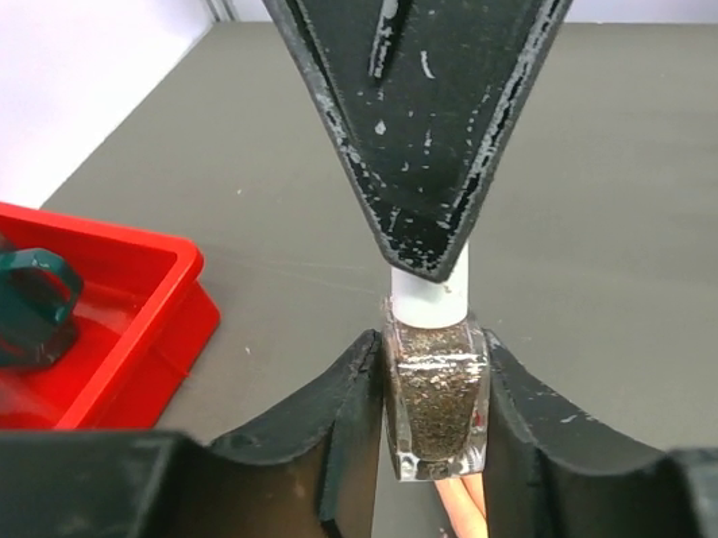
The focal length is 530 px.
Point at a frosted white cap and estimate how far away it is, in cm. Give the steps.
Position in the image: (425, 305)
Edge pixels: (392, 286), (467, 286)
Apparent size = 467 - 392 = 75 px
Actual size ~ 1.6 cm
Distance from the camera = focal length * actual size / apparent size = 530 * 1.6 / 75 = 11.3 cm
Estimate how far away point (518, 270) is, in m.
0.409
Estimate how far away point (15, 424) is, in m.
0.395
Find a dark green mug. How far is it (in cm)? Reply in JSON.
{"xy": [33, 287], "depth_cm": 38.1}
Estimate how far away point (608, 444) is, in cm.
7.5
